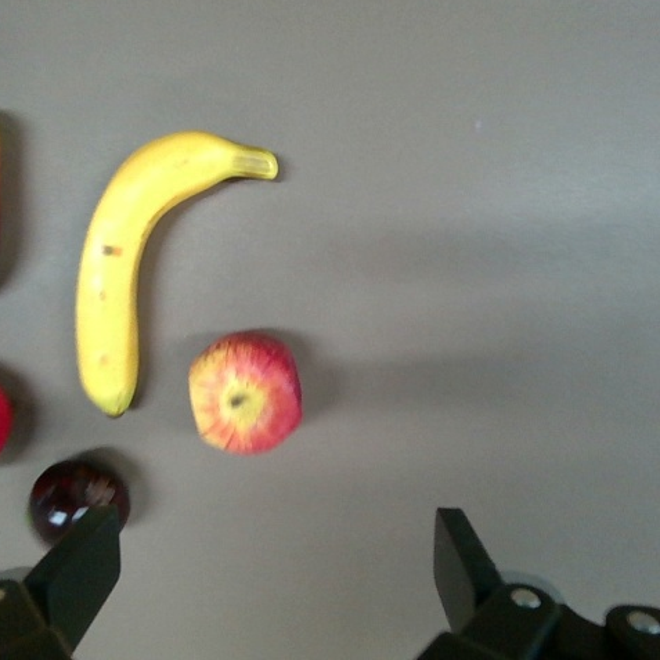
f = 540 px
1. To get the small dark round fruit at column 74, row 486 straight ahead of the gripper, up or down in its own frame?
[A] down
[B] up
[A]
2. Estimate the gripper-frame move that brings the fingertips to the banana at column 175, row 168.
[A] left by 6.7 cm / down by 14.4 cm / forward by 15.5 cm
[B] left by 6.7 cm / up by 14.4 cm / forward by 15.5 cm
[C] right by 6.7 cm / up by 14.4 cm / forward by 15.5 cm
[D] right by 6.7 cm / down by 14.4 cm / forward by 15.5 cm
[B]
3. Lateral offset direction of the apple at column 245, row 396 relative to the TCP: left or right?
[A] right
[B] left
[B]
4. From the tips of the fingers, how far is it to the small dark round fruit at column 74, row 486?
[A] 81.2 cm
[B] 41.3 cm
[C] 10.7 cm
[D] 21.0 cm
[D]
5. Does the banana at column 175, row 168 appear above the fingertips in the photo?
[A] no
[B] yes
[B]
